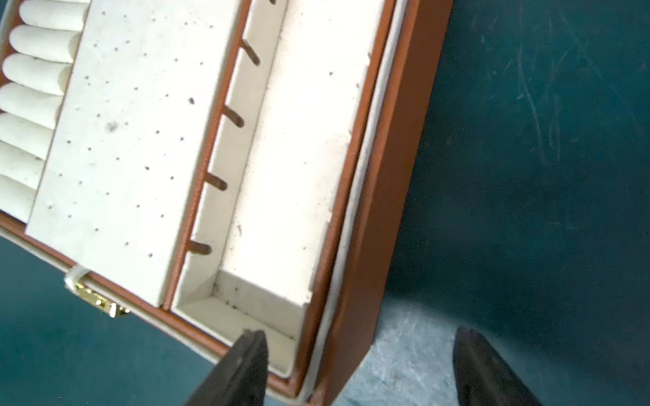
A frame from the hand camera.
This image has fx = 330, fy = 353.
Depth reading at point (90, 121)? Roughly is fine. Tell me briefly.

Looks like 16cm.

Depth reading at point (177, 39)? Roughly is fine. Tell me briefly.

Looks like 14cm.

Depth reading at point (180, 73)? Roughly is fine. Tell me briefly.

Looks like 14cm.

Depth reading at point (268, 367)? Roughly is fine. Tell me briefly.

Looks like 12cm.

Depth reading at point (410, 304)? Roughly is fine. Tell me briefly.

Looks like 16cm.

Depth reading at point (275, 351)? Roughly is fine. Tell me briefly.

Looks like 12cm.

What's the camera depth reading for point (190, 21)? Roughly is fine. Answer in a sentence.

It's roughly 14cm from the lens.

